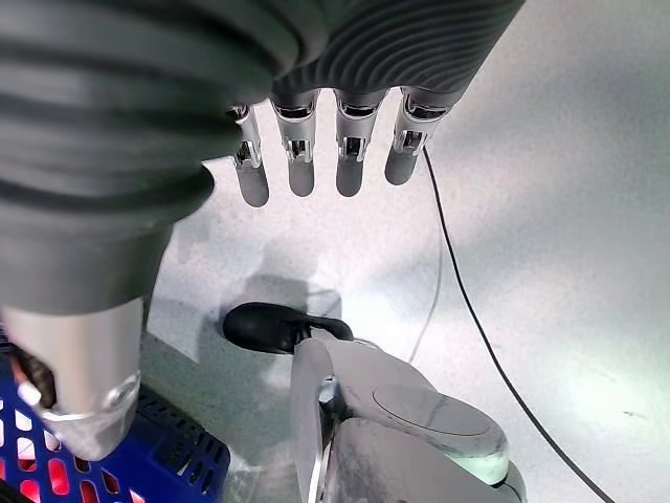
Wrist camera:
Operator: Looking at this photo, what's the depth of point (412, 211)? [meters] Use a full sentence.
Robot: The distance from the camera to point (412, 211) is 0.541 m.
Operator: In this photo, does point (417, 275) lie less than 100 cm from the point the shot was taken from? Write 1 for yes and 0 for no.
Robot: 1
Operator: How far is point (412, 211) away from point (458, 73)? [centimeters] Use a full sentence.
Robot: The Euclidean distance from point (412, 211) to point (458, 73) measures 47.4 cm.
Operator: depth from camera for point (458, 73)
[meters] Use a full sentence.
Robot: The camera sees point (458, 73) at a depth of 0.084 m.
